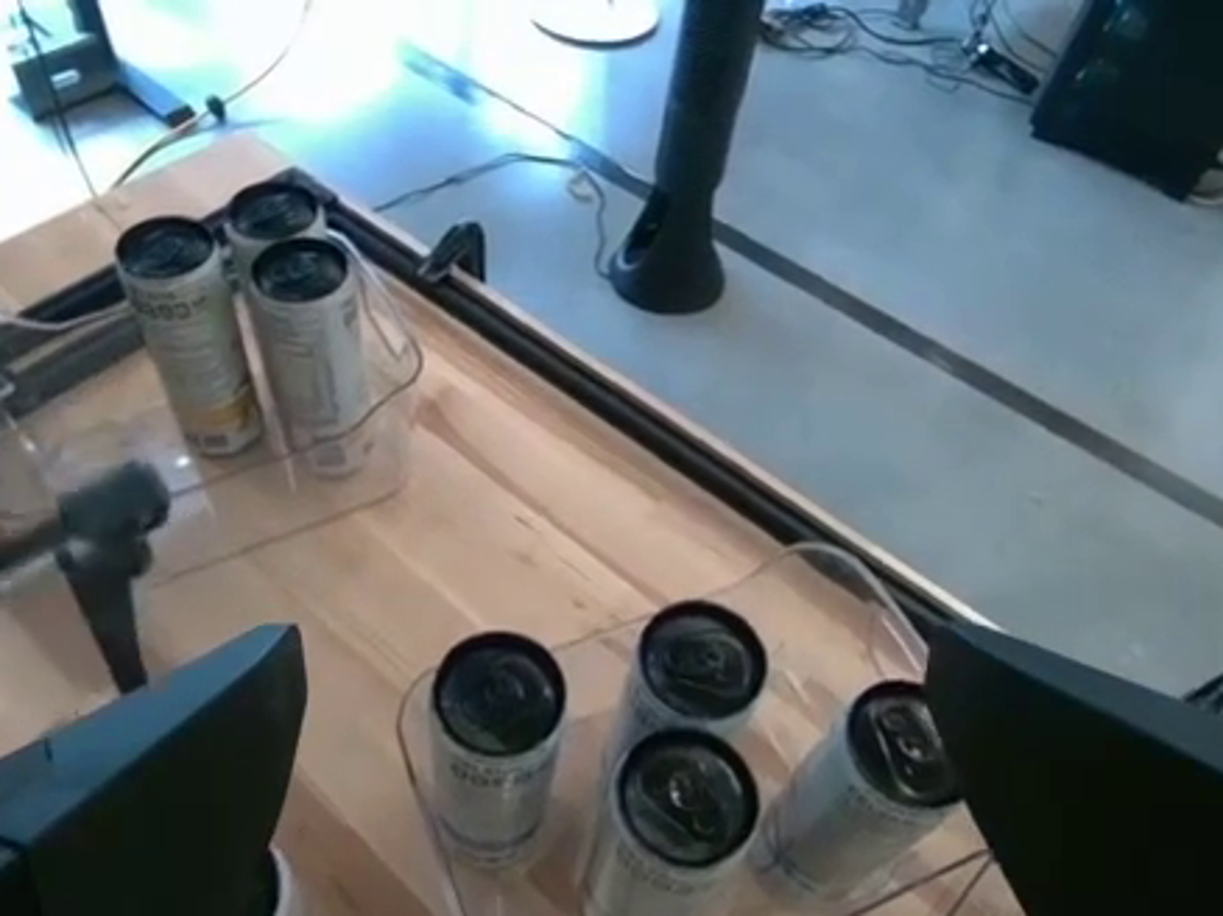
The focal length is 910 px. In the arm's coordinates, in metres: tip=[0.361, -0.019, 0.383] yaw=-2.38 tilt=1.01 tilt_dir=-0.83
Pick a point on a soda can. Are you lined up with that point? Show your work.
Soda can: pixel (498, 682)
Where the gripper would land, going straight down: below the picture
Gap right in the picture ≈ -0.022 m
Gap up in the picture ≈ 0.111 m
Picture right, in the arm's axes = (cos(yaw), sin(yaw)) = (cos(-2.38), sin(-2.38)) = (-0.724, -0.690)
Picture up, in the arm's axes = (-sin(yaw), cos(yaw)) = (0.690, -0.724)
Move = gap right × picture right + gap up × picture up = -0.022 × (-0.724, -0.690) + 0.111 × (0.690, -0.724) = (0.093, -0.065) m
Target = tip + move = (0.361, -0.019) + (0.093, -0.065) = (0.454, -0.084) m
Distance to move = √(0.093² + (-0.065)²) = 0.113 m
Lined up (within 0.02 m)? 0.113 ≥ 0.02, so no
